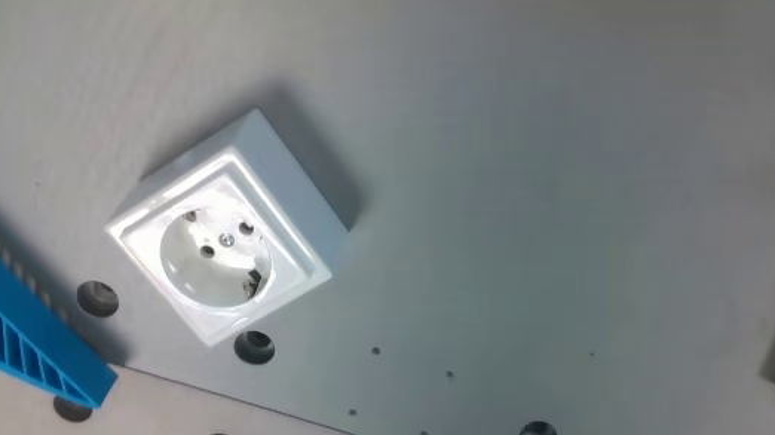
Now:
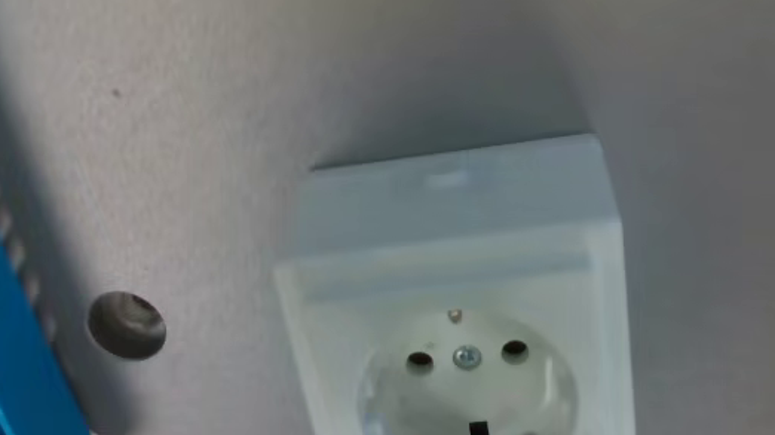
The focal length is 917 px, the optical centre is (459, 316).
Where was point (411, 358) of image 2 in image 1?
[203, 249]
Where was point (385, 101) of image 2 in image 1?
[154, 133]
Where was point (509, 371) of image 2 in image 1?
[251, 239]
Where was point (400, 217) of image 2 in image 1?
[157, 184]
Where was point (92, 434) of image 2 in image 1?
[108, 364]
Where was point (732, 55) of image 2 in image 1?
[299, 39]
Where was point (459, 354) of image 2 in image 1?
[223, 238]
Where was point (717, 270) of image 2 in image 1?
[363, 149]
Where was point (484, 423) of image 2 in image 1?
[255, 271]
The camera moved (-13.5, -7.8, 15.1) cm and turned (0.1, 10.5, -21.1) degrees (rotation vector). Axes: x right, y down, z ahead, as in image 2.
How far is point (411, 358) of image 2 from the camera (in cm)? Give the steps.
Match in image 1: (203, 249)
Lens distortion: small
With the camera's turn undone = (203, 249) rotated by (-0.1, -10.5, 21.1) degrees = (59, 120)
Shift in x = 59 - 411 = -352 px
Pixels from centre = 59 - 459 = -400 px
Depth = (focal length * move right - pixels from centre * move ahead) / shift = (917 * (-13.5) - (-400) * 15.1) / (-352) = (-12379.5 - (-6040)) / (-352) = -6339.5 / (-352) = 18.0 cm
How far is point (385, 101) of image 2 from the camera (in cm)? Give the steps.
Match in image 1: (154, 133)
Lens distortion: small
With the camera's turn undone = (154, 133) rotated by (-0.1, -10.5, 21.1) degrees = (53, -16)
Shift in x = 53 - 385 = -332 px
Pixels from centre = 53 - 459 = -406 px
Depth = (focal length * move right - pixels from centre * move ahead) / shift = (917 * (-13.5) - (-406) * 15.1) / (-332) = (-12379.5 - (-6130.6)) / (-332) = -6248.9 / (-332) = 18.8 cm
